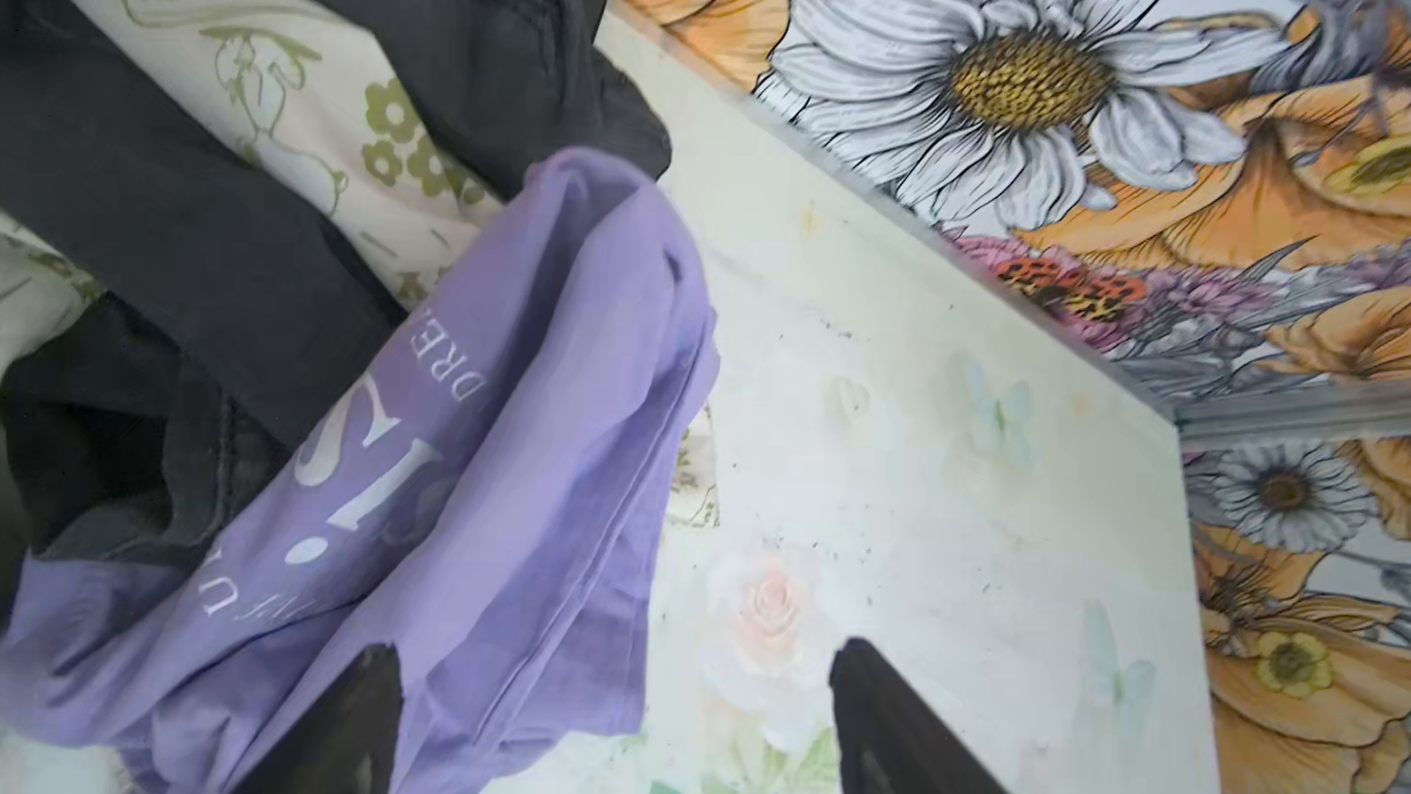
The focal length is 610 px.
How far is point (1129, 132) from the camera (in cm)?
45.7
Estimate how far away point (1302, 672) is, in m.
0.615
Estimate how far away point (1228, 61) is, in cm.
39.8
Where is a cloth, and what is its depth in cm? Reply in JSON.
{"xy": [457, 527], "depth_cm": 16.0}
